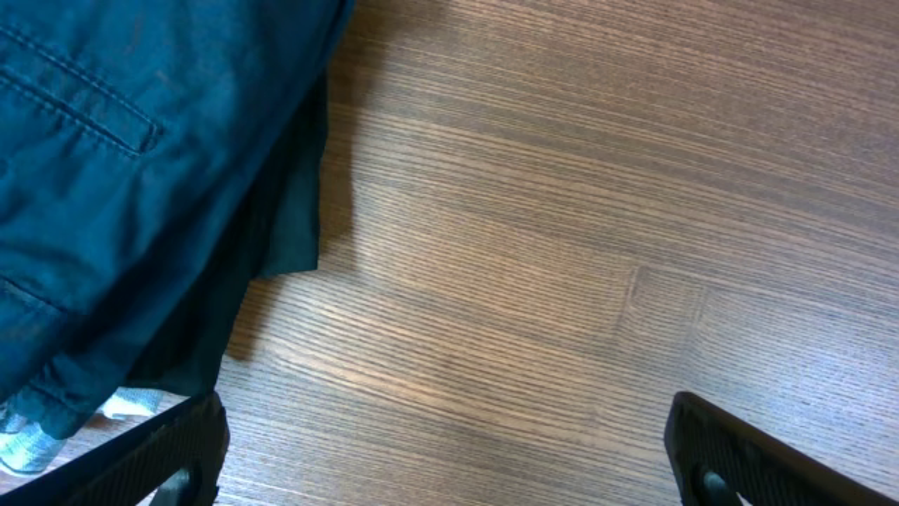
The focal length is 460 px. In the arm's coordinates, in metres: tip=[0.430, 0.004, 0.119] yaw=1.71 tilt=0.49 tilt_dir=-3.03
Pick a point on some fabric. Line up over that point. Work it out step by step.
Fabric: at (30, 449)
Going straight down, the gripper lands at: (444, 333)
Gap right in the picture ≈ -0.168 m
Gap up in the picture ≈ -0.043 m
Picture right, in the arm's axes = (cos(yaw), sin(yaw)) = (cos(1.71), sin(1.71)) = (-0.139, 0.990)
Picture up, in the arm's axes = (-sin(yaw), cos(yaw)) = (-0.990, -0.139)
Move = gap right × picture right + gap up × picture up = -0.168 × (-0.139, 0.990) + (-0.043) × (-0.990, -0.139) = (0.066, -0.160) m
Goal = tip + move = (0.430, 0.004) + (0.066, -0.160) = (0.496, -0.156) m
Distance to move = √(0.066² + (-0.160)²) = 0.173 m
Lined up before moving (within 0.02 m)? 0.173 ≥ 0.02, so no
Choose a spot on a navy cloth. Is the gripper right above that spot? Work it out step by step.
Navy cloth: at (158, 86)
Going straight down, the gripper lands at: (444, 333)
Gap right in the picture ≈ -0.095 m
Gap up in the picture ≈ 0.090 m
Picture right, in the arm's axes = (cos(yaw), sin(yaw)) = (cos(1.71), sin(1.71)) = (-0.139, 0.990)
Picture up, in the arm's axes = (-sin(yaw), cos(yaw)) = (-0.990, -0.139)
Move = gap right × picture right + gap up × picture up = -0.095 × (-0.139, 0.990) + 0.090 × (-0.990, -0.139) = (-0.076, -0.107) m
Goal = tip + move = (0.430, 0.004) + (-0.076, -0.107) = (0.354, -0.103) m
Distance to move = √((-0.076)² + (-0.107)²) = 0.131 m
Lined up (within 0.02 m)? 0.131 ≥ 0.02, so no
